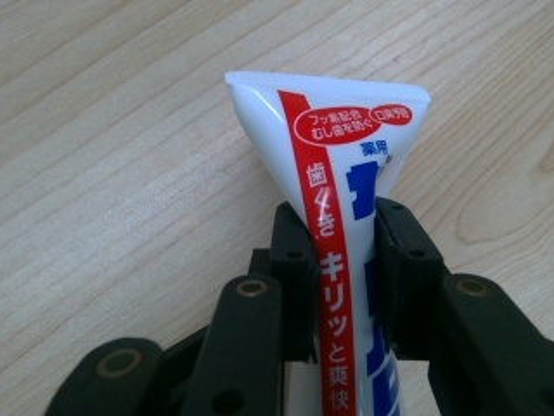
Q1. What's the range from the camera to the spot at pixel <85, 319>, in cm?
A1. 12.6

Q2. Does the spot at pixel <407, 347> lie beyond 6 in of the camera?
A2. Nope

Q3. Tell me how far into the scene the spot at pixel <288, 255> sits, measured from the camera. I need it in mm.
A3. 79

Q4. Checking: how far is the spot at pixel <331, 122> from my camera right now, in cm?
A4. 8.7

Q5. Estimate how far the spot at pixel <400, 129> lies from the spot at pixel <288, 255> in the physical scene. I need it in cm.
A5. 4.2

